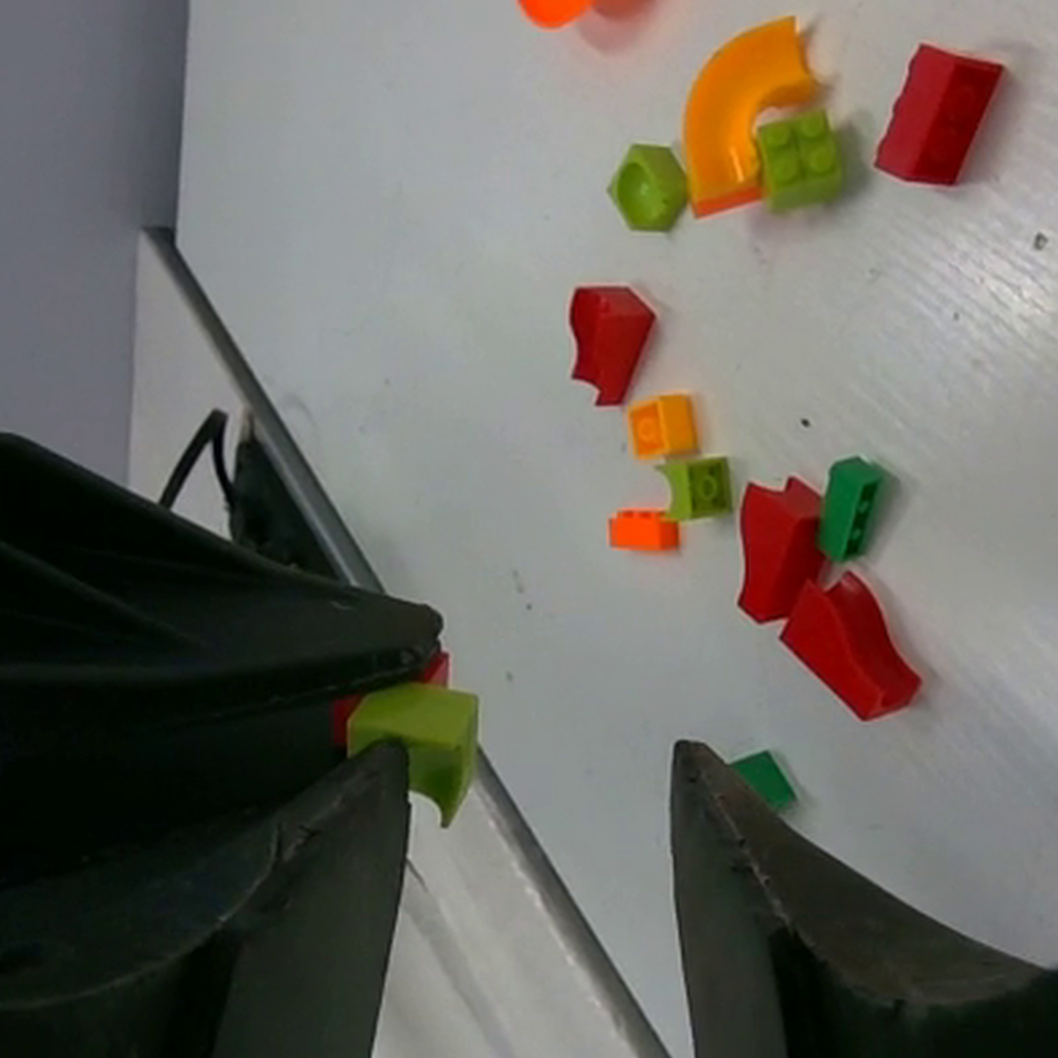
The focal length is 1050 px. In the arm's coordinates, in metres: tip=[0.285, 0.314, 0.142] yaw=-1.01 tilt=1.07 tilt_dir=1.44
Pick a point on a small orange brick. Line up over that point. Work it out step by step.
Small orange brick: at (634, 530)
Where the gripper would land: (1052, 619)
Error right in the image ≈ -0.130 m
Error up in the image ≈ -0.001 m
Image right, in the arm's axes = (cos(yaw), sin(yaw)) = (cos(-1.01), sin(-1.01)) = (0.532, -0.847)
Image up, in the arm's axes = (-sin(yaw), cos(yaw)) = (0.847, 0.532)
Move = error right × image right + error up × image up = -0.130 × (0.532, -0.847) + (-0.001) × (0.847, 0.532) = (-0.070, 0.110) m
New position = tip + move = (0.285, 0.314) + (-0.070, 0.110) = (0.215, 0.424) m
Length of the move = √((-0.070)² + 0.110²) = 0.130 m
Lined up before moving (within 0.02 m)? 0.130 ≥ 0.02, so no
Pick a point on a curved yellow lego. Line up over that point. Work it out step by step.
Curved yellow lego: at (757, 73)
Where the gripper would land: (1052, 619)
Error right in the image ≈ -0.078 m
Error up in the image ≈ 0.115 m
Image right, in the arm's axes = (cos(yaw), sin(yaw)) = (cos(-1.01), sin(-1.01)) = (0.532, -0.847)
Image up, in the arm's axes = (-sin(yaw), cos(yaw)) = (0.847, 0.532)
Move = error right × image right + error up × image up = -0.078 × (0.532, -0.847) + 0.115 × (0.847, 0.532) = (0.056, 0.127) m
New position = tip + move = (0.285, 0.314) + (0.056, 0.127) = (0.341, 0.441) m
Length of the move = √(0.056² + 0.127²) = 0.139 m
Lined up before moving (within 0.02 m)? 0.139 ≥ 0.02, so no
